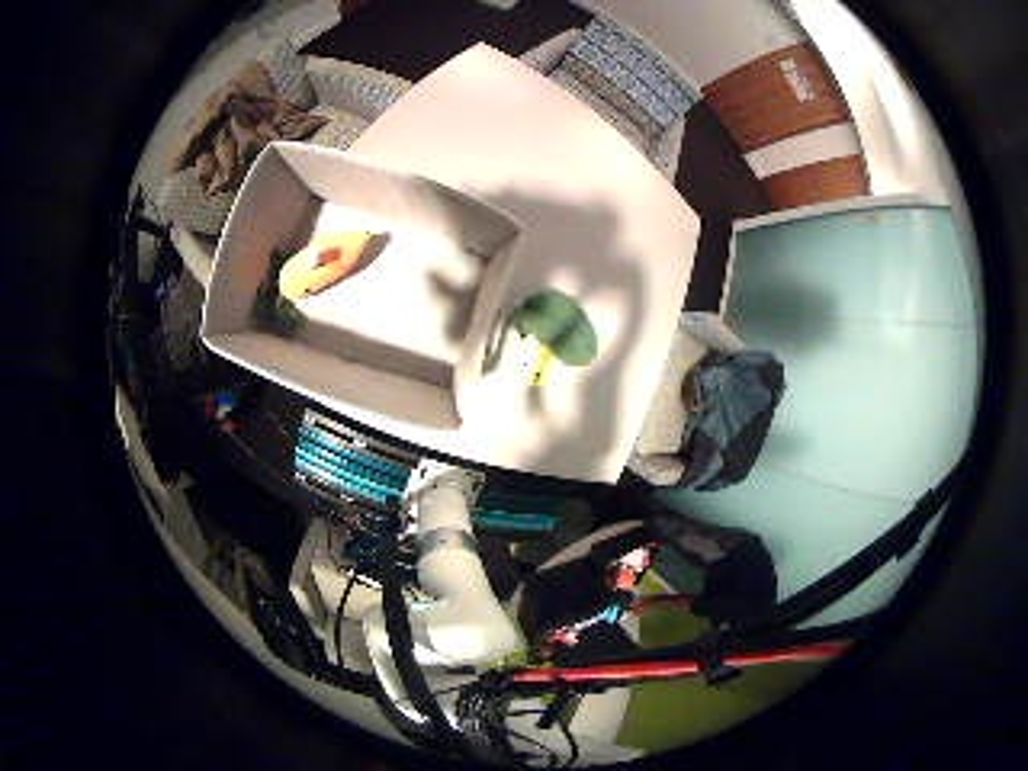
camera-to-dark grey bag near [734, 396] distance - 1100mm
